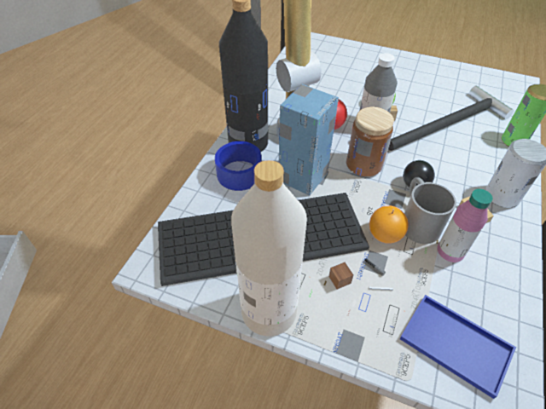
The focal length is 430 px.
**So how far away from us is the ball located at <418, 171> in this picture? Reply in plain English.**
About 803 millimetres.

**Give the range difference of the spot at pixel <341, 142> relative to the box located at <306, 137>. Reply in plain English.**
By about 205 millimetres.

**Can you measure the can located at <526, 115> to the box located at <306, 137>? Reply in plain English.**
Close to 478 millimetres.

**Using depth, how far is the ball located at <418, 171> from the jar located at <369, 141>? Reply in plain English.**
Close to 109 millimetres.

